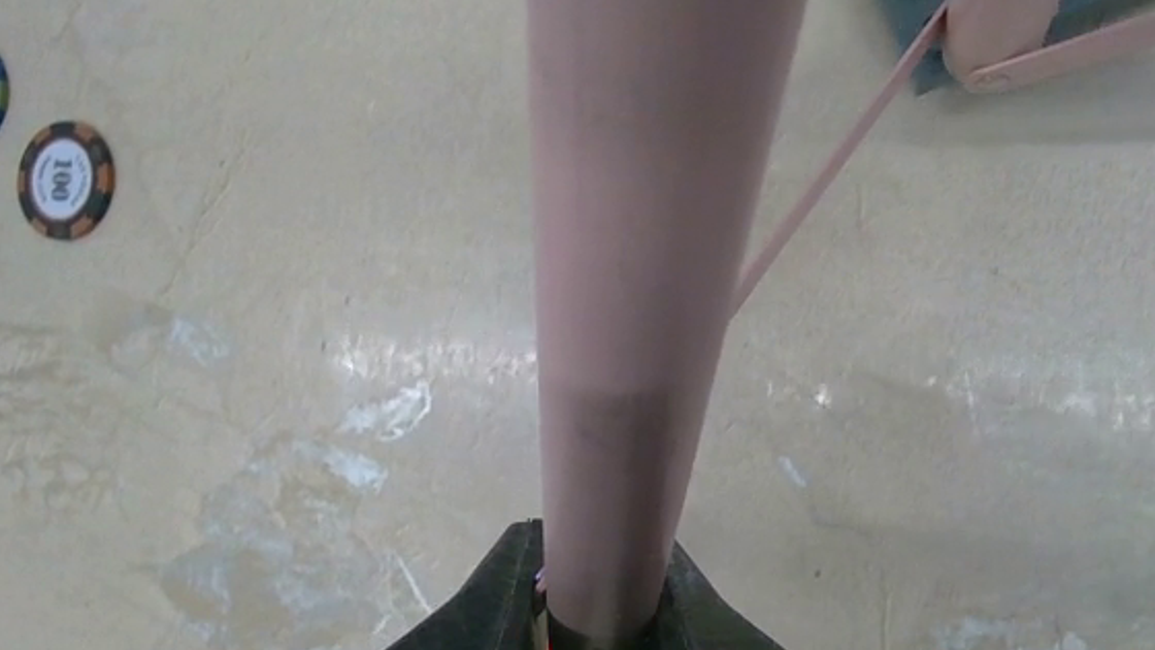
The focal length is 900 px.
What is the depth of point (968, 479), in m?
0.217
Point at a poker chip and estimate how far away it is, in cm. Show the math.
Pixel: (67, 178)
Opposite edges: (66, 122), (66, 238)
Size in pixels = 238 - 122 = 116 px
Real size ~ 3.9 cm
Distance = focal length * real size / size in pixels = 900 * 3.9 / 116 = 30.3 cm
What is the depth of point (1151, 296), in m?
0.205
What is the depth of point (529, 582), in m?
0.116
